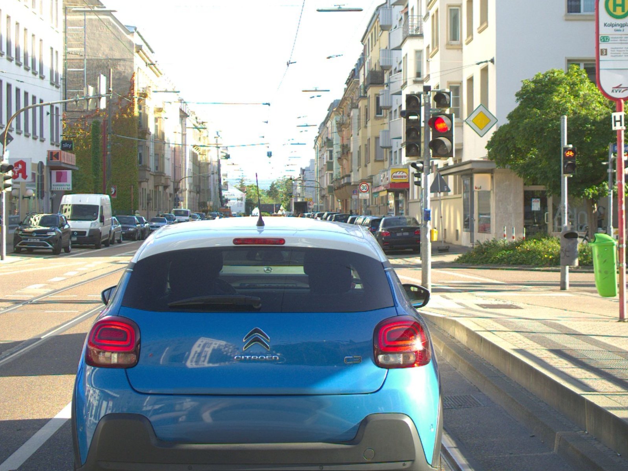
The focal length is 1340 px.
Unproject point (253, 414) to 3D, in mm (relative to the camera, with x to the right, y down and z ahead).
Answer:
(-257, 759, 5746)

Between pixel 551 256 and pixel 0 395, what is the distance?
96.4 ft

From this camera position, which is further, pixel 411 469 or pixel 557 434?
pixel 557 434

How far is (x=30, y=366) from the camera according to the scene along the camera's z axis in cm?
1336

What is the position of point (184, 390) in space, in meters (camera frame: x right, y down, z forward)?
(-0.56, 0.66, 5.78)

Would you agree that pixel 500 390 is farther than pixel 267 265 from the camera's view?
Yes

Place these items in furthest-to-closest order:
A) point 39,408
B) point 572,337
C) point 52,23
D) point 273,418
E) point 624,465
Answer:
point 52,23 > point 572,337 > point 39,408 > point 624,465 > point 273,418

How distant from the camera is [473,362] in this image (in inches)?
499

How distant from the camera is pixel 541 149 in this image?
41511 millimetres

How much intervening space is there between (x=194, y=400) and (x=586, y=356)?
6268 millimetres

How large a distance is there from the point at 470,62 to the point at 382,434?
2054 inches

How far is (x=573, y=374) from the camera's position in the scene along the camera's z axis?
10.0 meters

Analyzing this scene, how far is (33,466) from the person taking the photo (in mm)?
8018

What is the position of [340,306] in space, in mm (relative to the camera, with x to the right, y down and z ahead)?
(116, 312, 5938)

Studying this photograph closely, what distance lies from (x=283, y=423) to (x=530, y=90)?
1725 inches

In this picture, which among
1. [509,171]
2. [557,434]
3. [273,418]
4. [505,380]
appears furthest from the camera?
[509,171]

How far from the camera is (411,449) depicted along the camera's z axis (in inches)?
227

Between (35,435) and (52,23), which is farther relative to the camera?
(52,23)

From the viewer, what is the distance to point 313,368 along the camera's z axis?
19.0ft

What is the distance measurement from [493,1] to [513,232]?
945 centimetres

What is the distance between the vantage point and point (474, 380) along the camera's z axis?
1228 centimetres

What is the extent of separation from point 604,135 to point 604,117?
845mm

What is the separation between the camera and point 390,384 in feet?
19.1
